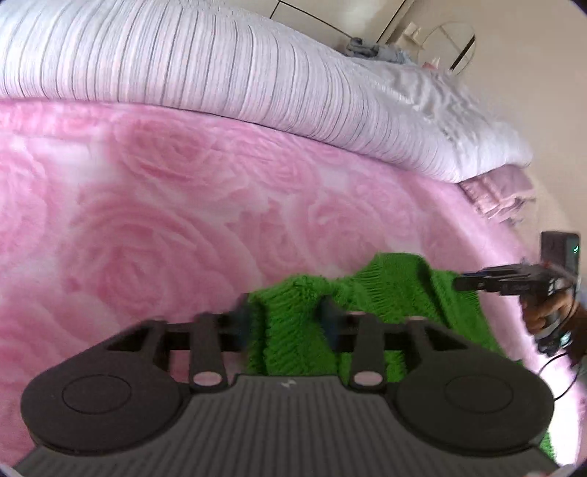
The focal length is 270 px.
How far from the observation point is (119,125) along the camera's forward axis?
20.5 centimetres

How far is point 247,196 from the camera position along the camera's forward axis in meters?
0.225

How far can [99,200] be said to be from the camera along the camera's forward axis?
0.152 metres

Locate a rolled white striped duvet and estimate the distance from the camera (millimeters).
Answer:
(220, 66), 257 millimeters

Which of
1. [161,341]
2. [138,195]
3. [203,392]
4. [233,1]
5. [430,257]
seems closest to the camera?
[203,392]

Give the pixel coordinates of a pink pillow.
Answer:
(502, 194)

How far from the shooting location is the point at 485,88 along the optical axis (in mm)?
1127

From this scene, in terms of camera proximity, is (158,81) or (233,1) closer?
(158,81)

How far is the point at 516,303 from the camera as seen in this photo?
1.314 ft

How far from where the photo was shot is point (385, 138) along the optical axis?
1.403 ft

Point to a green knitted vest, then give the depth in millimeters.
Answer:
(396, 290), 213 millimeters

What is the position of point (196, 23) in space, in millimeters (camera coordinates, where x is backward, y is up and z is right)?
(-229, 239, -102)

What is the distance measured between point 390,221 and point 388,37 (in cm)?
208.1

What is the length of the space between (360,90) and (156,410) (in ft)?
1.455

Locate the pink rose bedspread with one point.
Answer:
(146,238)

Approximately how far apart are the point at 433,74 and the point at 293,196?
3.416ft

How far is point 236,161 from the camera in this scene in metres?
0.248

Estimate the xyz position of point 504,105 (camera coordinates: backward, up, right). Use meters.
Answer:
(-1.047, 0.727, 1.237)

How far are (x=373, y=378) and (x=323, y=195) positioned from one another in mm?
238

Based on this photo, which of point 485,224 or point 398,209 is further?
point 485,224

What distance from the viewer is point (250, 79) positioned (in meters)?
0.281
